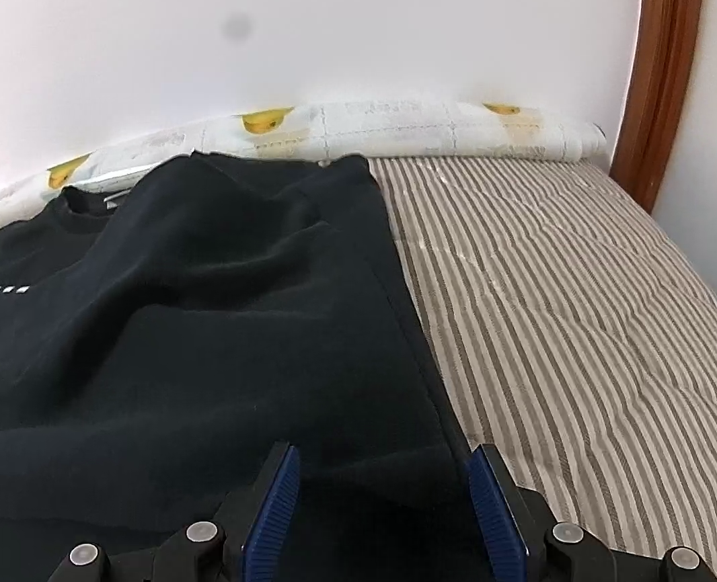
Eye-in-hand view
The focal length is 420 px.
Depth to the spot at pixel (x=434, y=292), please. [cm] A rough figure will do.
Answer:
24 cm
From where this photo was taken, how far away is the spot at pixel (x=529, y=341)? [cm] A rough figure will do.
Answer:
21 cm
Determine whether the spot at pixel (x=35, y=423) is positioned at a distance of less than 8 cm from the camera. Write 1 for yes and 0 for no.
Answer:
0
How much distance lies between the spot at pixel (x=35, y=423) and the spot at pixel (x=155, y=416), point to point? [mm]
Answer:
78 mm
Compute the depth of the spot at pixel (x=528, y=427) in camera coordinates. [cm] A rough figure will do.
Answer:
17 cm
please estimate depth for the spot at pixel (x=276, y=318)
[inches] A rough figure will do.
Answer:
7 in
